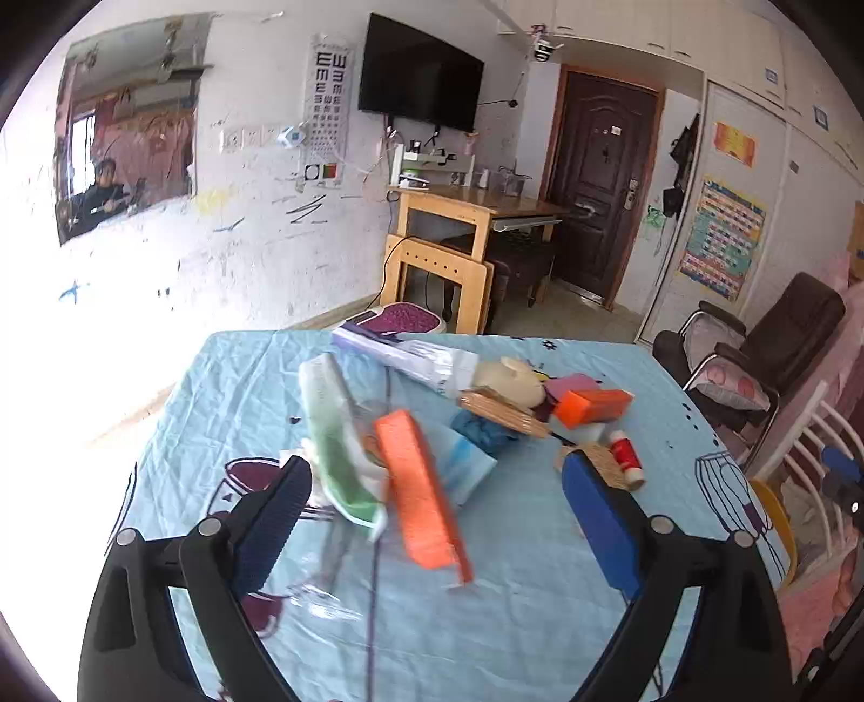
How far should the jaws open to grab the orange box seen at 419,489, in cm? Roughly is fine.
3cm

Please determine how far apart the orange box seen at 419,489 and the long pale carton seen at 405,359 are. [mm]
138mm

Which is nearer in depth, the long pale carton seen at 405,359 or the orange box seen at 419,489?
the orange box

